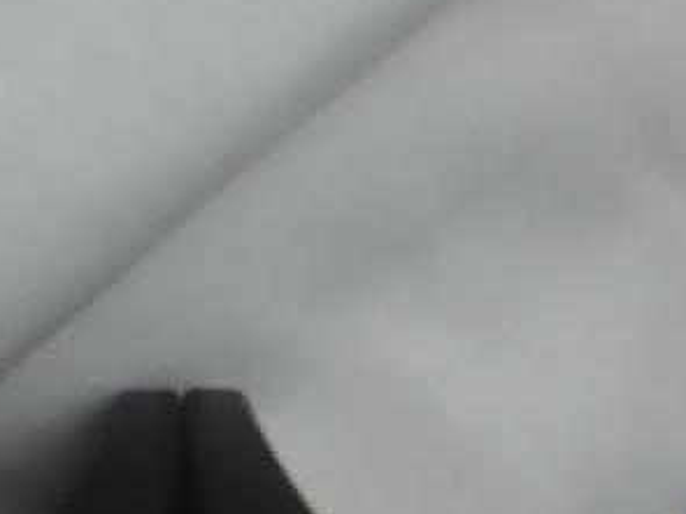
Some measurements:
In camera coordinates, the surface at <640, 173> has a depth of 7 inches.
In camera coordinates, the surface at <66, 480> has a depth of 5 inches.
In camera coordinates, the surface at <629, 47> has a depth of 7 inches.
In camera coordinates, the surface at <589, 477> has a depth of 6 inches.
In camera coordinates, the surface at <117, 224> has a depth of 4 inches.
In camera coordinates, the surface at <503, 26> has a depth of 6 inches.
